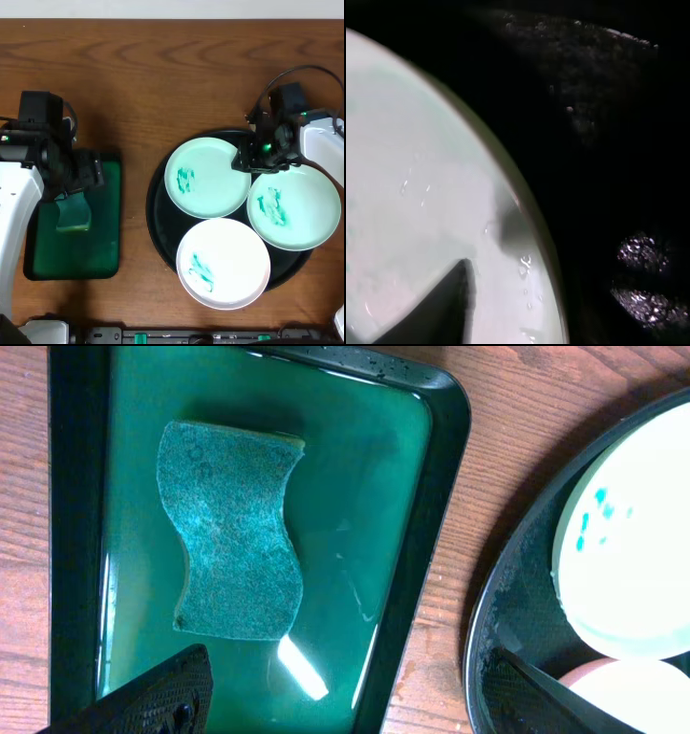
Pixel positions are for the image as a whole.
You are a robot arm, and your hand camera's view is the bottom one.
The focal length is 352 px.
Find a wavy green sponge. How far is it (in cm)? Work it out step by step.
Pixel: (229, 535)
Edges: (228, 638), (230, 427)
Apparent span = sqrt((230 - 228)^2 + (638 - 427)^2) = 211 px
Actual span: about 11.5 cm
Depth = focal length * actual span / apparent span = 352 * 11.5 / 211 = 19.2 cm
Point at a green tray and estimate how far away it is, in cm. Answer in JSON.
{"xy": [367, 486], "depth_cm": 21.3}
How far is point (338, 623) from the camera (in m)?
0.236
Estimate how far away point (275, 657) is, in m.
0.236
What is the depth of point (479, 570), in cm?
24.6
